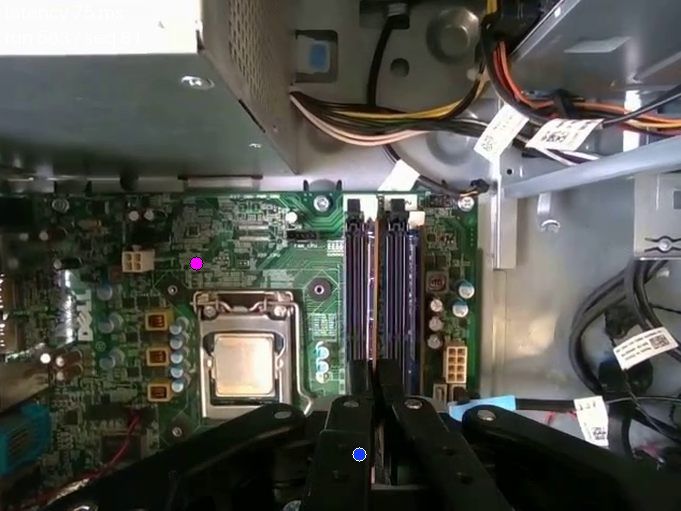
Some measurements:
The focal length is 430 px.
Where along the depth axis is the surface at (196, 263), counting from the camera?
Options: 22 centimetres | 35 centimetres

22 centimetres

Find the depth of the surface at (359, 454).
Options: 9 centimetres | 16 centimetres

9 centimetres

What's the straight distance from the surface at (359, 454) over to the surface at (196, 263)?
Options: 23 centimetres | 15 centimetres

15 centimetres

